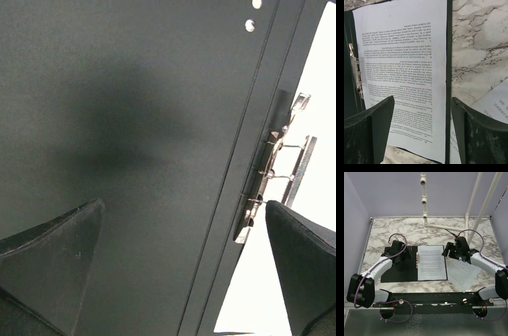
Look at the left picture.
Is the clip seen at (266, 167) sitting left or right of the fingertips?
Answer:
right
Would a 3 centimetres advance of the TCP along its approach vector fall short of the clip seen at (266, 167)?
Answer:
yep
